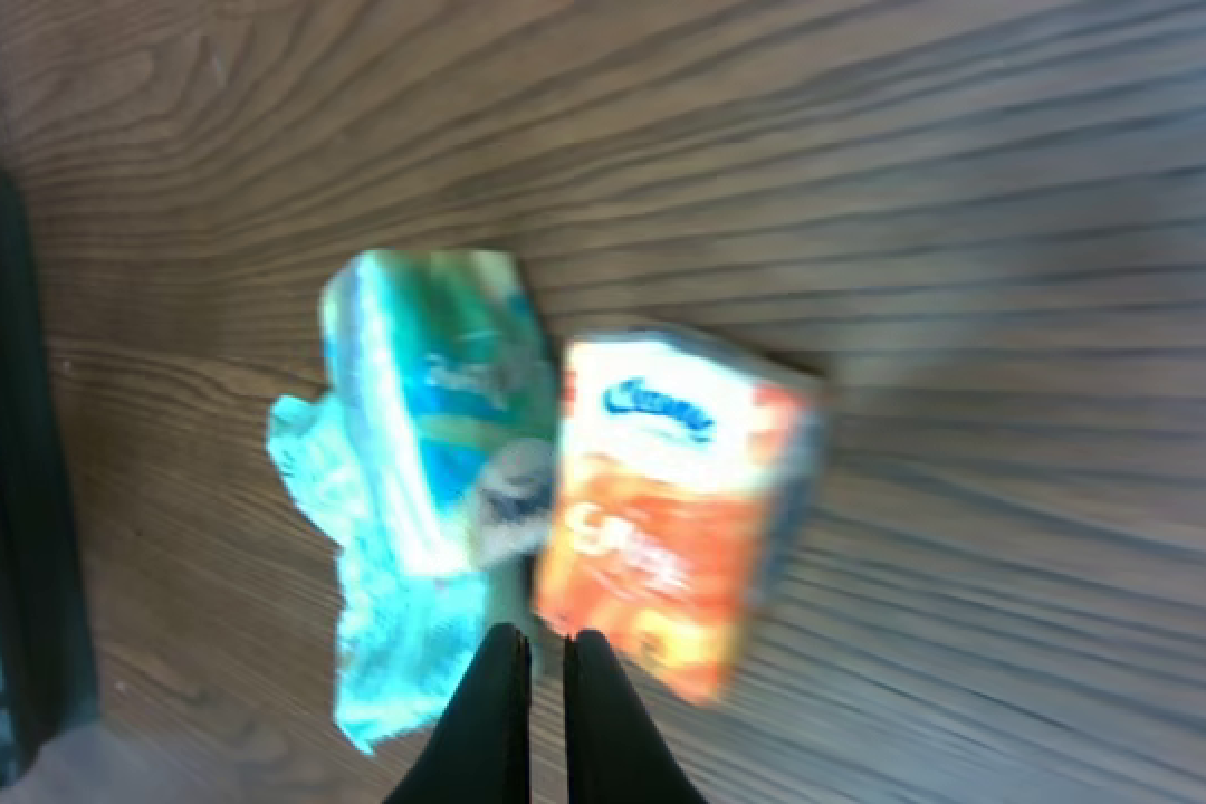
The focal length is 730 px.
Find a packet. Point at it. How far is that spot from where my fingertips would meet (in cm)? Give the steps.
Where the fingertips would meet: pixel (566, 665), depth ≈ 9.5 cm
Packet: pixel (691, 434), depth ≈ 14.4 cm
Forward = object depth - fingertip depth = 14.4 - 9.5 = 4.9 cm
Right of the fingertips ≈ 2.5 cm
Down from the fingertips ≈ -2.8 cm
Straight-line distance = sqrt(forward^2 + right^2 + down^2) = sqrt(4.9^2 + 2.5^2 + (-2.8)^2) = 6.2 cm
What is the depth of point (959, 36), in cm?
13.4
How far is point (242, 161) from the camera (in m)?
0.26
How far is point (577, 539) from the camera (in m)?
0.16
